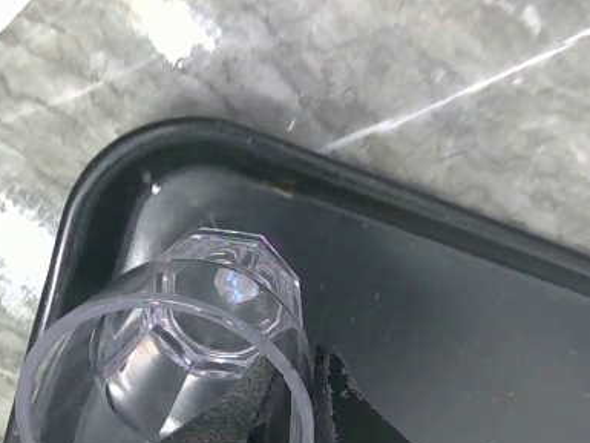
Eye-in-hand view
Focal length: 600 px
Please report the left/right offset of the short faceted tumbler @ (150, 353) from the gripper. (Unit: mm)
left by 43 mm
